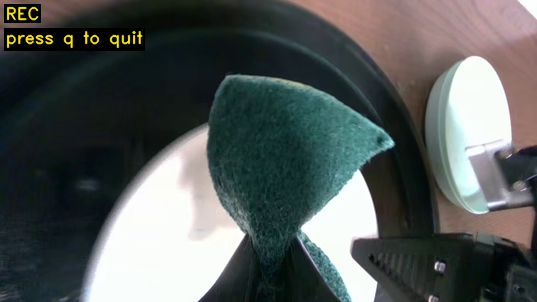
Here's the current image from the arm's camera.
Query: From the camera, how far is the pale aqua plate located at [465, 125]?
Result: 350 millimetres
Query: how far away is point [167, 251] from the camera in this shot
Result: 147 millimetres
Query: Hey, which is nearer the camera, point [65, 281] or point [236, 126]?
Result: point [236, 126]
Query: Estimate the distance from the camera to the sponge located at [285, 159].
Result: 84 millimetres
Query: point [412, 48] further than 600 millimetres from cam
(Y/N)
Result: N
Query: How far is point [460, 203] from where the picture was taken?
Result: 306 millimetres
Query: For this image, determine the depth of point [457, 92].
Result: 336 millimetres
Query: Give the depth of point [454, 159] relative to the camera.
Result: 320 millimetres
